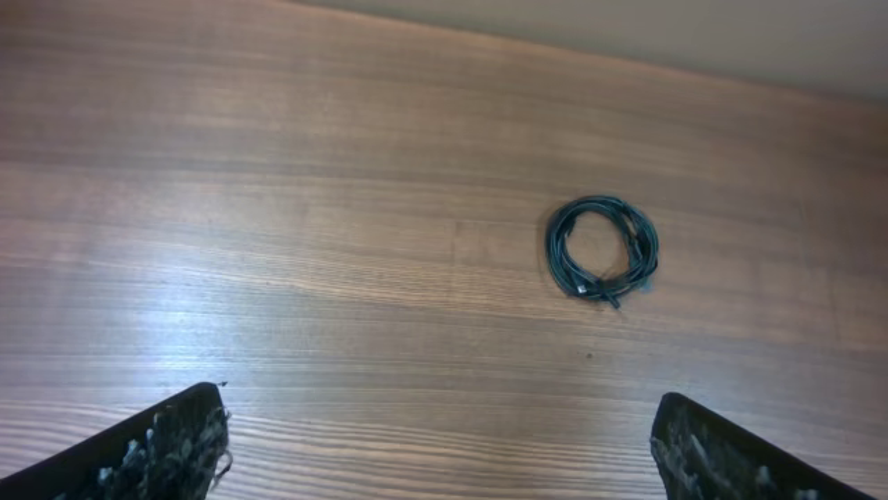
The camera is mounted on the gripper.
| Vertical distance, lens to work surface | 18.2 in |
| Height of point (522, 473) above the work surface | 0.0 in |
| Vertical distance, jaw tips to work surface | 14.3 in |
